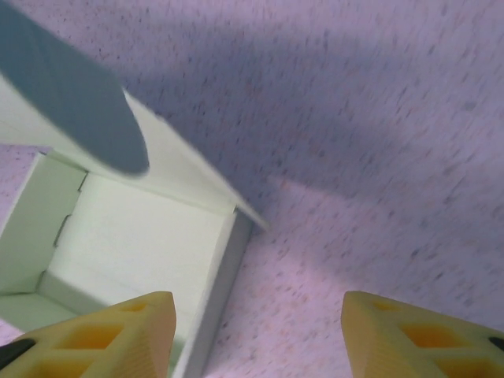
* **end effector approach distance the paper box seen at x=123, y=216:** 5.1 inches
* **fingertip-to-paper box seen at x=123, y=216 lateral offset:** left: 3.9 inches
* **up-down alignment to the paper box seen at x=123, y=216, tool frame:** down: 1.8 inches
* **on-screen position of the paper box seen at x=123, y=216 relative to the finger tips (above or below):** above
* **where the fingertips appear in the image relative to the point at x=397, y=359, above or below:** above
